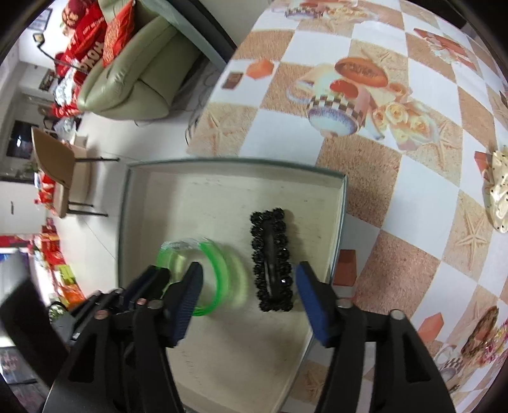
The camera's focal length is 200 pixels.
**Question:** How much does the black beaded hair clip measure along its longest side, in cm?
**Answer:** 7.7 cm.

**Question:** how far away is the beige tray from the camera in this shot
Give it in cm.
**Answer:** 15.4 cm.

